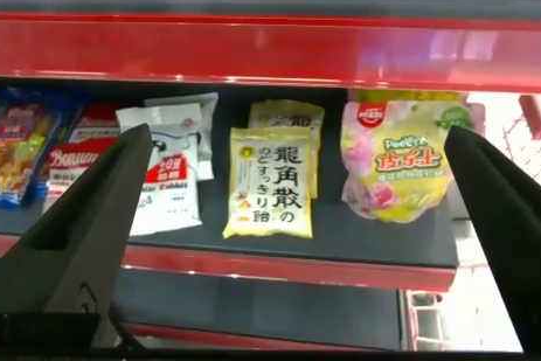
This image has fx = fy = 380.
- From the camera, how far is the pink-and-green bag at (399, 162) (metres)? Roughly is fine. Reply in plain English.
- The pink-and-green bag at (399, 162) appears at a camera distance of 0.50 m.
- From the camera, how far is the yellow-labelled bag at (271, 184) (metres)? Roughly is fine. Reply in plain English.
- The yellow-labelled bag at (271, 184) appears at a camera distance of 0.60 m.
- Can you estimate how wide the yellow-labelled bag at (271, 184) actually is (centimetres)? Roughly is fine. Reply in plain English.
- The yellow-labelled bag at (271, 184) is roughly 12 cm across.
